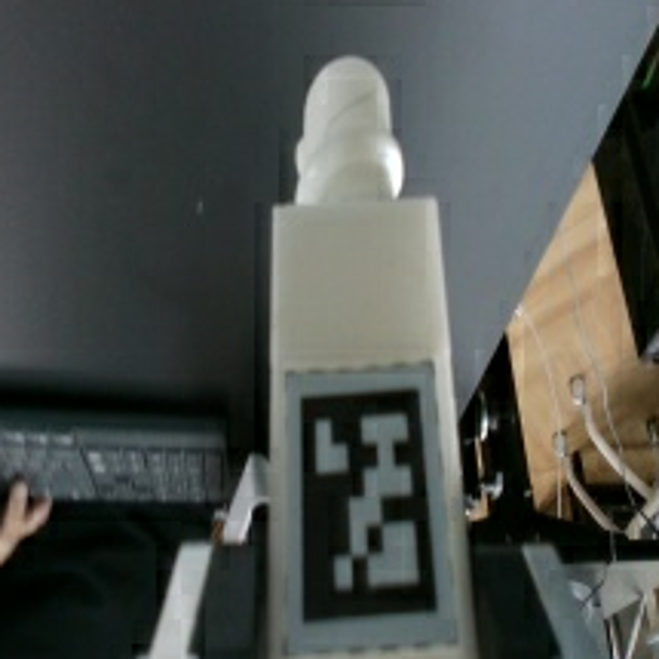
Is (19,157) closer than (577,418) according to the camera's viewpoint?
Yes

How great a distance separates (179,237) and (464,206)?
0.681 feet

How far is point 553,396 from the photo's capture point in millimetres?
2178

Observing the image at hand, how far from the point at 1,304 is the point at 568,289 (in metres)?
1.776

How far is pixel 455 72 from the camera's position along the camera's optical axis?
287 millimetres

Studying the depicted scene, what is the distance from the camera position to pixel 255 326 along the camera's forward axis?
421 millimetres

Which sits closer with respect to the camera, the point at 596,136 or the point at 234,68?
the point at 234,68

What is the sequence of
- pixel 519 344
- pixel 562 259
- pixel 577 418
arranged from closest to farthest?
pixel 562 259
pixel 519 344
pixel 577 418

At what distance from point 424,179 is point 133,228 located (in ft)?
0.677

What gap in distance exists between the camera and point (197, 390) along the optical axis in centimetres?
47.5

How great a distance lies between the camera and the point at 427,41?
10.82 inches

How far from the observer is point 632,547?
877 mm

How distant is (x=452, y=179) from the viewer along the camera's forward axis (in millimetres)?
335

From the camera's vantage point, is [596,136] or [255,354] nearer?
[596,136]

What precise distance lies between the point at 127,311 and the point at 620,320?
1941mm

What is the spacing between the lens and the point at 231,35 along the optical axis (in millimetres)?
266

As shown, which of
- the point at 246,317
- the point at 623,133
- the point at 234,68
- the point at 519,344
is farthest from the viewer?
the point at 519,344

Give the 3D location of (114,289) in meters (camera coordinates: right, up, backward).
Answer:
(-0.168, 0.018, -0.383)

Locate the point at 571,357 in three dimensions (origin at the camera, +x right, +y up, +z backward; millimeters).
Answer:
(1004, -64, -2009)

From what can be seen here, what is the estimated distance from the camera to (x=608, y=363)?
2.011 metres

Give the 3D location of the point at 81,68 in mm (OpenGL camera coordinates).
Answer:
(-140, 82, -273)

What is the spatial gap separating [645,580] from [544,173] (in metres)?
0.843

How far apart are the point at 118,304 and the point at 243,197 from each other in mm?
132
